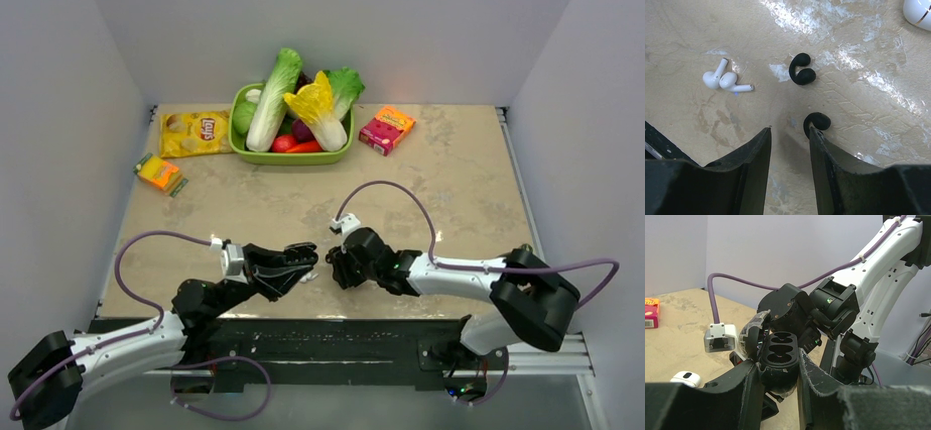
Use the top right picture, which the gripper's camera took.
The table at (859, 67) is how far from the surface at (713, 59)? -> 14 centimeters
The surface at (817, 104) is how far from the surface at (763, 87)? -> 5 centimeters
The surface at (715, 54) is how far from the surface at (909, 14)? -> 17 centimeters
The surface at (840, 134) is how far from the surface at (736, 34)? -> 13 centimeters
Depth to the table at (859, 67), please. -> 15 centimeters
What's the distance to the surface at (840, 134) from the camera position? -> 16 centimeters
